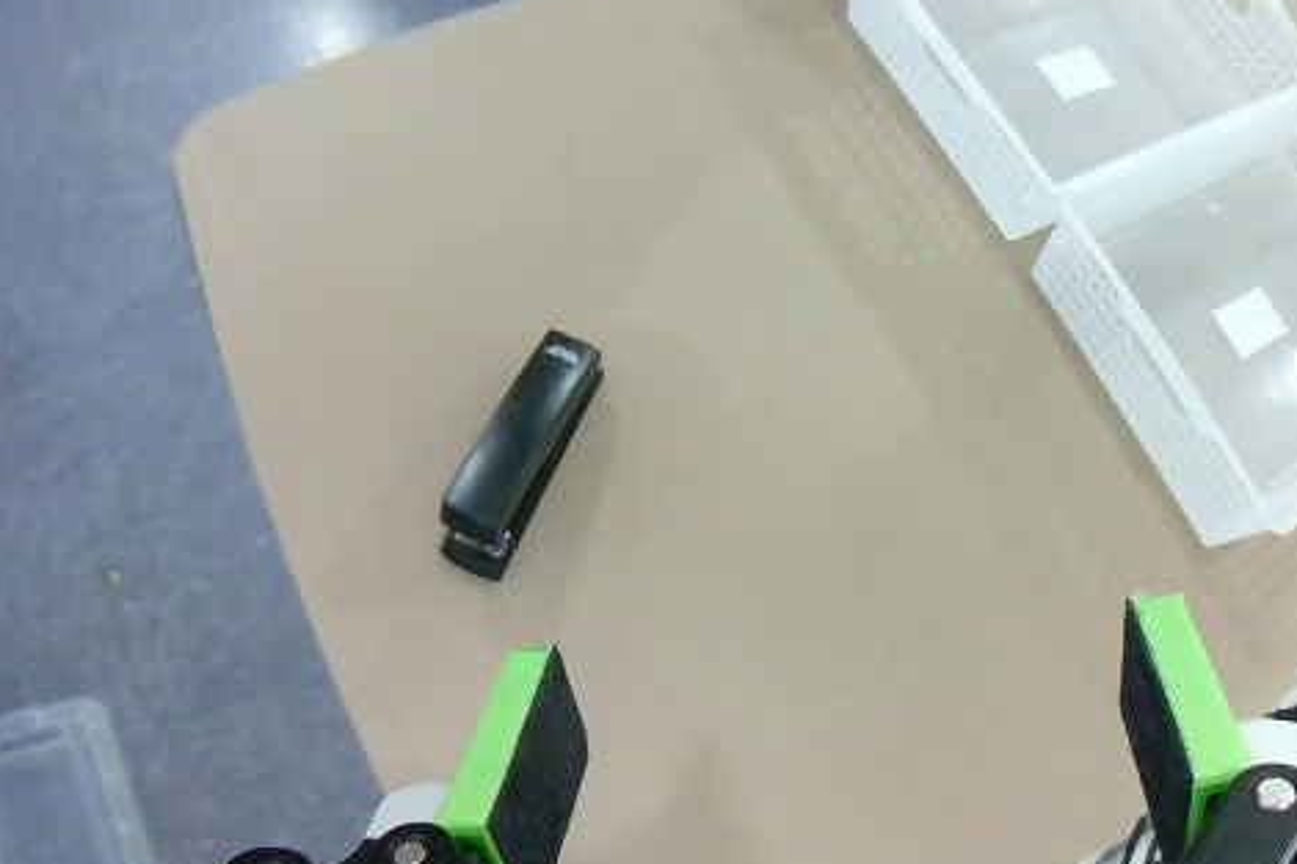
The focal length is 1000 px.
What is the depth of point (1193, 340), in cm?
57.6
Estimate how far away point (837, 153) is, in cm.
59.1
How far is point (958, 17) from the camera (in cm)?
65.2
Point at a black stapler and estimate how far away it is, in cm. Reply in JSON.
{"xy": [495, 492], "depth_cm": 42.0}
